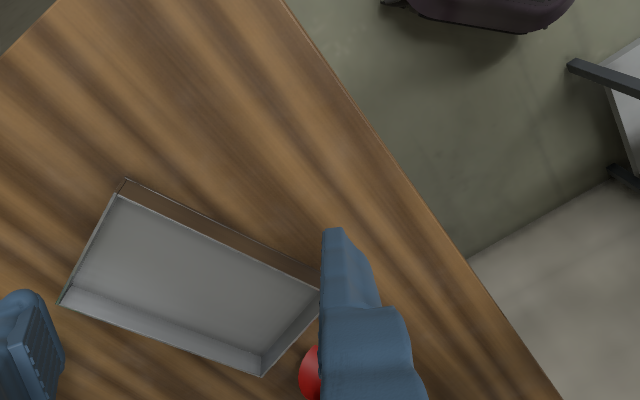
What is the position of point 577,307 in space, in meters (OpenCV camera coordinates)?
(0.710, 0.296, 1.138)

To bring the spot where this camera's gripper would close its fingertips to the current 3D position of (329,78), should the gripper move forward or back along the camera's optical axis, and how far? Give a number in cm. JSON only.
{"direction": "forward", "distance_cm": 13.5}

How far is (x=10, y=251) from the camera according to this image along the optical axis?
38.1cm

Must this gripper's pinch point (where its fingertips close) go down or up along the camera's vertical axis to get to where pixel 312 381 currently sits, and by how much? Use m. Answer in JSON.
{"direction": "down", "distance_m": 0.179}

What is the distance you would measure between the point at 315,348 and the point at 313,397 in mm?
52

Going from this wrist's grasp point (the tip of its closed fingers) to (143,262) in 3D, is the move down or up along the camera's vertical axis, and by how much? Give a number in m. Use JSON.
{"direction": "down", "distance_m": 0.030}

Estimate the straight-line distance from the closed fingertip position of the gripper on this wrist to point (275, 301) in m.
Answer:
0.260

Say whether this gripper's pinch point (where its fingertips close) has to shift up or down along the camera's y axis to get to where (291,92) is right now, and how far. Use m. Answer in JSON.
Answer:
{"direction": "up", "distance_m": 0.116}

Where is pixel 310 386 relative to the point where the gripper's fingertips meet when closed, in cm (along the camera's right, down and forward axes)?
(-1.4, 18.2, 27.7)

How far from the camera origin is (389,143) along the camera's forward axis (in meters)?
1.234

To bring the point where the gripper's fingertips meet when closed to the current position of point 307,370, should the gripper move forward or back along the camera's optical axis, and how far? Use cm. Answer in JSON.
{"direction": "forward", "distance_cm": 28.4}

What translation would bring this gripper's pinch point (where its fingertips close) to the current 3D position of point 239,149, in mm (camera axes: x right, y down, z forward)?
(-71, -73, 158)

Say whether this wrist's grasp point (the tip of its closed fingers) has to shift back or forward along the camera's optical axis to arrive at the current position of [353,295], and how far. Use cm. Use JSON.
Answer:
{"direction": "back", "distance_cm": 6.1}

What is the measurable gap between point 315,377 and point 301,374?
24 mm

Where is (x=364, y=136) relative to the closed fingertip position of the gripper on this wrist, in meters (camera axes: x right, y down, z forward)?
(0.035, -0.084, 0.162)

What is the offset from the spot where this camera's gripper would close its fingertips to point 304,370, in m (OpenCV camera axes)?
(-0.021, 0.165, 0.281)

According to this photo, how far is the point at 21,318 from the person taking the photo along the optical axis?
0.508 ft

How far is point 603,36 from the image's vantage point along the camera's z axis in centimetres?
112.9

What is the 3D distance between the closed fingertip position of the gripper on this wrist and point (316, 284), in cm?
21.5
